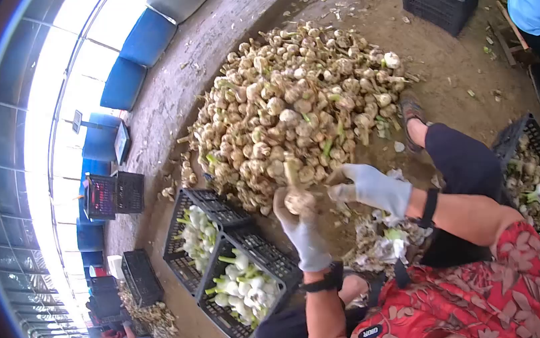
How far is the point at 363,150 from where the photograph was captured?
2.256 feet

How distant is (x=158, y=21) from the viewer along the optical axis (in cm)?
119.9

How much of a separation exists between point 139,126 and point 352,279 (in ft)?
5.854

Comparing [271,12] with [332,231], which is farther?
[271,12]

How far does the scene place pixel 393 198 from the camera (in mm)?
257

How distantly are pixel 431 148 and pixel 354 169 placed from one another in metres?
0.275

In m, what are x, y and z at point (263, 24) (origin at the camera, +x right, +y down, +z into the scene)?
(-0.057, -0.783, 0.921)

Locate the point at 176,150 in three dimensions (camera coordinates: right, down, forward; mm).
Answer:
(-541, -108, 1101)

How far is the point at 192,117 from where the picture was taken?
1051 mm

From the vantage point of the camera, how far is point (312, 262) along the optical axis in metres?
0.335

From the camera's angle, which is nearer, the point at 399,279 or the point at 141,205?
the point at 399,279

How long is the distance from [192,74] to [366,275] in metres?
1.351

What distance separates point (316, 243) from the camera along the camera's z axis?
33.8 cm

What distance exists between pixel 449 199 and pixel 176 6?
236.3 cm

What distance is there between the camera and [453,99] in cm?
49.1

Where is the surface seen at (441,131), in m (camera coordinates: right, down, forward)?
(0.394, -0.090, 0.347)

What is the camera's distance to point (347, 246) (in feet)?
2.208

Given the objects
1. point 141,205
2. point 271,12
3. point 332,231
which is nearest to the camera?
point 332,231

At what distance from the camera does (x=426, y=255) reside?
1.125ft

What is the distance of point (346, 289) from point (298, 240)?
0.354 meters

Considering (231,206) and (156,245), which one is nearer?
(231,206)

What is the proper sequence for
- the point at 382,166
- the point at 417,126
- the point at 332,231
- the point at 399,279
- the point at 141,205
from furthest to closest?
the point at 141,205
the point at 332,231
the point at 382,166
the point at 417,126
the point at 399,279

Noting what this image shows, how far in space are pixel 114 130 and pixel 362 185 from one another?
2.149 metres
